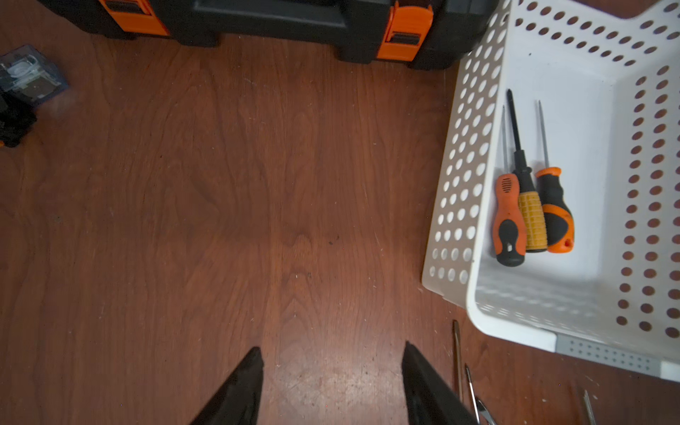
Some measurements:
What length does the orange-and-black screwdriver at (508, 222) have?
about 0.085 m
